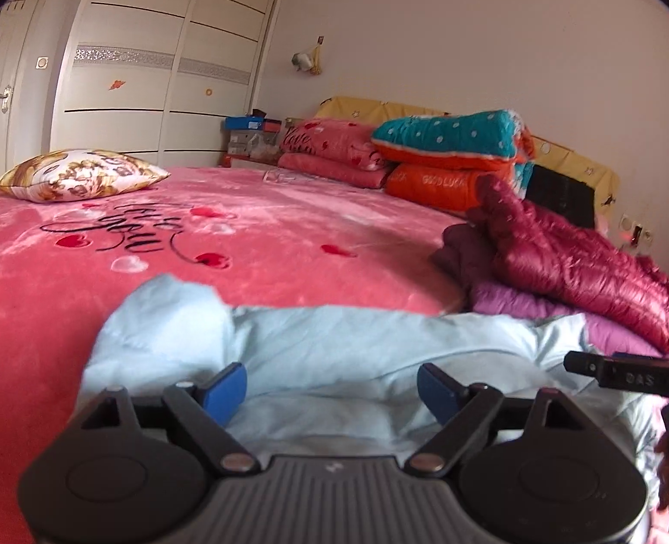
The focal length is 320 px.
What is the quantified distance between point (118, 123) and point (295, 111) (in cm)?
127.3

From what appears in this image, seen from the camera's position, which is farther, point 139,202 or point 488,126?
point 488,126

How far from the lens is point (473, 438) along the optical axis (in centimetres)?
6.6

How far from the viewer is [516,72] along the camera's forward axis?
1355 mm

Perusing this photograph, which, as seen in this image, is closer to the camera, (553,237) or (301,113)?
(553,237)

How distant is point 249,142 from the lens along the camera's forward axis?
212.8cm

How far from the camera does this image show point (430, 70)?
1.621 meters

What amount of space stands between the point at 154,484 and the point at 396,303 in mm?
319

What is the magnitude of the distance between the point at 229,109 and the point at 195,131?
0.358m

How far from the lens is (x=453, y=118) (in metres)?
1.127

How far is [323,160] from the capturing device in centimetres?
151.0

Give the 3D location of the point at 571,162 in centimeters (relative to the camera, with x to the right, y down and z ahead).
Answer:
(121.2, -58.4, 125.3)

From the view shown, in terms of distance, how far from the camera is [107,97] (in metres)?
1.422

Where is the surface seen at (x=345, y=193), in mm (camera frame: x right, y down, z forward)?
(40, -289, 1158)

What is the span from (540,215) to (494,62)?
1565 millimetres

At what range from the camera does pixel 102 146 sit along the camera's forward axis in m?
1.538

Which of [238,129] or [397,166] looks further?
[238,129]

